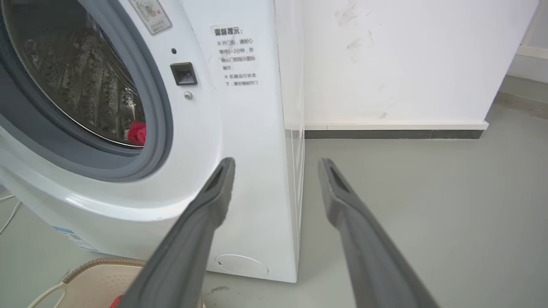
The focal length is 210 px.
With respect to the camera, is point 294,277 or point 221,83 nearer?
point 221,83

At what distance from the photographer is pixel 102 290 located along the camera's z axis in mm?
433

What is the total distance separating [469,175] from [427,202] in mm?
211

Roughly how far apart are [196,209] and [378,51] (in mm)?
790

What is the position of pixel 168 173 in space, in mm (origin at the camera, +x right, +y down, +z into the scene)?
(-159, 34, 321)

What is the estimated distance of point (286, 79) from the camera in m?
0.211

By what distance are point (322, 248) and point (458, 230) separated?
1.185 feet

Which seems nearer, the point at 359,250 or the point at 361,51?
the point at 359,250

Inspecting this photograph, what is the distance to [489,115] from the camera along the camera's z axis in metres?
0.897

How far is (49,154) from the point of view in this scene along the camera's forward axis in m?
0.343

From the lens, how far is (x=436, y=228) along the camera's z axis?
542 millimetres

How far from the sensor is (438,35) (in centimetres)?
61.7

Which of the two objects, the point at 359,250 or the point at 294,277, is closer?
the point at 359,250

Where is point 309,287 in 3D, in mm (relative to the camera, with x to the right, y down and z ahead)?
(85, 313, 475)

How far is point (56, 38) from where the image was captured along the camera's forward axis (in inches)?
18.58

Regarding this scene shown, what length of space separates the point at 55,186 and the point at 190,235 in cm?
51.5

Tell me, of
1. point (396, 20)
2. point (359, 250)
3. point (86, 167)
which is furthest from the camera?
point (396, 20)

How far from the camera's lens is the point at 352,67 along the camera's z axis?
0.728m

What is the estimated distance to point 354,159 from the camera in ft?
2.607

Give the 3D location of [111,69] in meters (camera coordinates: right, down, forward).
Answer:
(-0.486, -0.248, 0.620)

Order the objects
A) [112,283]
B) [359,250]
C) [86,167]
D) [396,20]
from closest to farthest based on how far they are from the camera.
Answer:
[359,250]
[86,167]
[112,283]
[396,20]

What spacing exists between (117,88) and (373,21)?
81.0cm

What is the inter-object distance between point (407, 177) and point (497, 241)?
26.9cm
